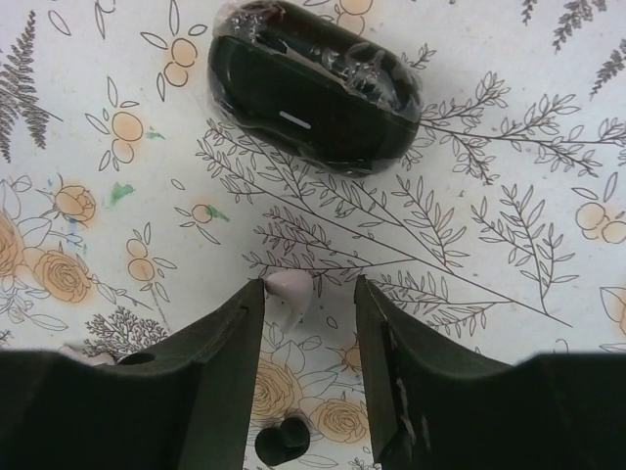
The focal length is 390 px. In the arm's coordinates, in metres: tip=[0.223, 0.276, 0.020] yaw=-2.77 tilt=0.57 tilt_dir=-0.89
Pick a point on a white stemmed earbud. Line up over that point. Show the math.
White stemmed earbud: at (291, 284)
Going straight down, the gripper lands at: (312, 283)
Error right in the image ≈ -0.008 m
Error up in the image ≈ 0.000 m
Image right, in the arm's axes = (cos(yaw), sin(yaw)) = (cos(-2.77), sin(-2.77)) = (-0.932, -0.363)
Image up, in the arm's axes = (-sin(yaw), cos(yaw)) = (0.363, -0.932)
Move = error right × image right + error up × image up = -0.008 × (-0.932, -0.363) + 0.000 × (0.363, -0.932) = (0.007, 0.003) m
Goal = tip + move = (0.223, 0.276) + (0.007, 0.003) = (0.230, 0.279) m
Distance to move = √(0.007² + 0.003²) = 0.008 m
Lined up already (within 0.02 m)? 0.008 < 0.02, so yes
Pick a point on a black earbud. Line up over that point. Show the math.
Black earbud: at (281, 445)
Going straight down, the gripper lands at: (312, 283)
Error right in the image ≈ -0.014 m
Error up in the image ≈ -0.086 m
Image right, in the arm's axes = (cos(yaw), sin(yaw)) = (cos(-2.77), sin(-2.77)) = (-0.932, -0.363)
Image up, in the arm's axes = (-sin(yaw), cos(yaw)) = (0.363, -0.932)
Move = error right × image right + error up × image up = -0.014 × (-0.932, -0.363) + (-0.086) × (0.363, -0.932) = (-0.018, 0.085) m
Goal = tip + move = (0.223, 0.276) + (-0.018, 0.085) = (0.205, 0.361) m
Distance to move = √((-0.018)² + 0.085²) = 0.087 m
Lined up already (within 0.02 m)? 0.087 ≥ 0.02, so no
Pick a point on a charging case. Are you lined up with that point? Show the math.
Charging case: at (314, 90)
Going straight down, the gripper lands at: (312, 283)
Error right in the image ≈ 0.006 m
Error up in the image ≈ 0.071 m
Image right, in the arm's axes = (cos(yaw), sin(yaw)) = (cos(-2.77), sin(-2.77)) = (-0.932, -0.363)
Image up, in the arm's axes = (-sin(yaw), cos(yaw)) = (0.363, -0.932)
Move = error right × image right + error up × image up = 0.006 × (-0.932, -0.363) + 0.071 × (0.363, -0.932) = (0.020, -0.068) m
Goal = tip + move = (0.223, 0.276) + (0.020, -0.068) = (0.243, 0.208) m
Distance to move = √(0.020² + (-0.068)²) = 0.071 m
Lined up (within 0.02 m)? 0.071 ≥ 0.02, so no
